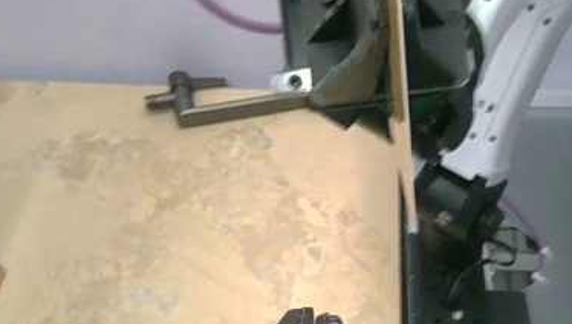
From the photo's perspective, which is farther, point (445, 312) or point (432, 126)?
point (445, 312)

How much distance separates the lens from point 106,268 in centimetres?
74.0

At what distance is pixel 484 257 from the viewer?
0.672 m

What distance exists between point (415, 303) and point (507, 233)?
12.8 cm

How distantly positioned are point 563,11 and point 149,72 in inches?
23.76

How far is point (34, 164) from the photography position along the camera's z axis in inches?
33.80

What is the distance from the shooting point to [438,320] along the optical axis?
2.159 feet

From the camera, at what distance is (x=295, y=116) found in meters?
0.897

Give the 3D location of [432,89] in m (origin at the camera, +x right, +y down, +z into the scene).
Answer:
(0.055, -0.027, 0.243)

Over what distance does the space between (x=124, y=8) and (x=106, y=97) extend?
0.128 metres

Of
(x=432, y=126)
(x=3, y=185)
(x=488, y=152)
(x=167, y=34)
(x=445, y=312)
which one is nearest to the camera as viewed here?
(x=432, y=126)

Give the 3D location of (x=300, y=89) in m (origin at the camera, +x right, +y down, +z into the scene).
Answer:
(0.006, -0.027, 0.256)

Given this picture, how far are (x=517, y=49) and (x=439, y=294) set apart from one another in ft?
0.892

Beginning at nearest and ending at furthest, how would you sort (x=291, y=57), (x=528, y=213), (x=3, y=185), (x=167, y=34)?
1. (x=291, y=57)
2. (x=528, y=213)
3. (x=3, y=185)
4. (x=167, y=34)

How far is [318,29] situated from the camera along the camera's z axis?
243mm

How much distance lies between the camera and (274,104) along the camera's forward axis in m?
0.895

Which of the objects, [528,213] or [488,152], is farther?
[528,213]

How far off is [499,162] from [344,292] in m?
0.225

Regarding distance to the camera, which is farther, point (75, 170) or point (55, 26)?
point (55, 26)

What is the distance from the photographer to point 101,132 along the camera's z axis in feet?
2.928

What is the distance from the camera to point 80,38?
3.049 feet

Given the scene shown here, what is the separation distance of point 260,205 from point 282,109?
0.547 ft

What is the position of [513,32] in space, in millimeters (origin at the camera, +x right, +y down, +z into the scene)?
(189, -107, 538)
